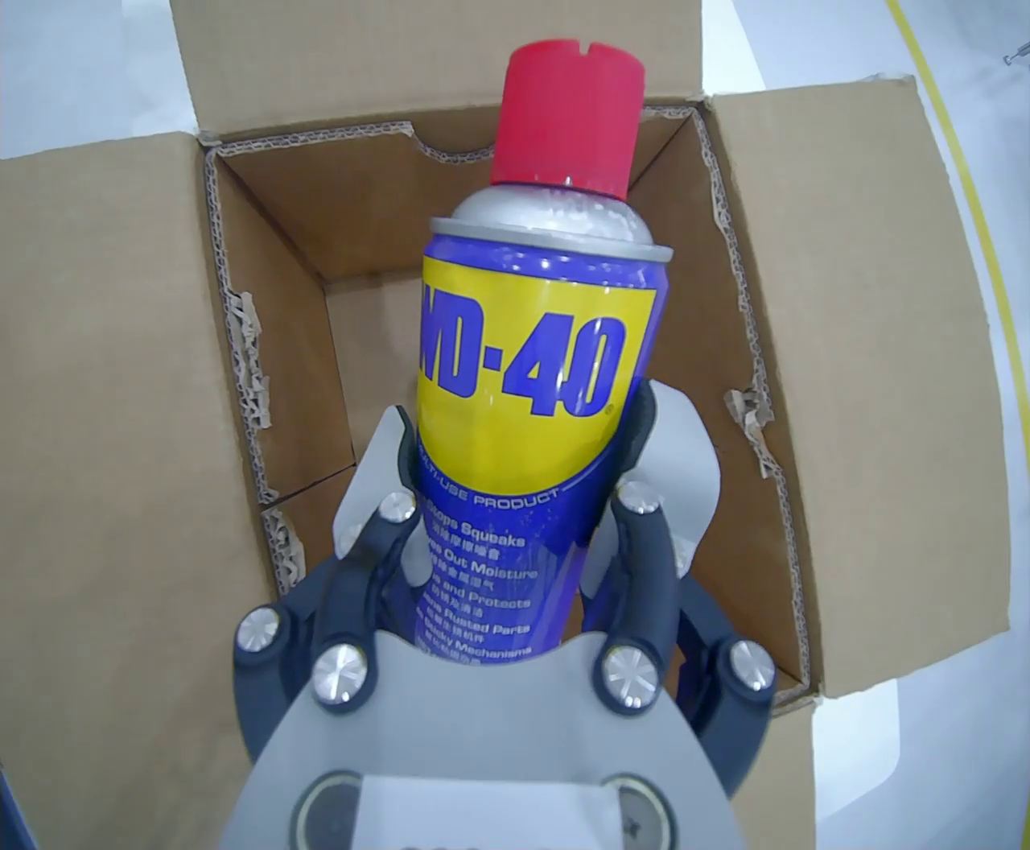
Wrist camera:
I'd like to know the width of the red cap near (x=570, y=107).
1.2 in
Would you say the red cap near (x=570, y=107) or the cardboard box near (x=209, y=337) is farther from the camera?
the cardboard box
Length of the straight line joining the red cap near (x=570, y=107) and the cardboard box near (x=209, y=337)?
5.7 in
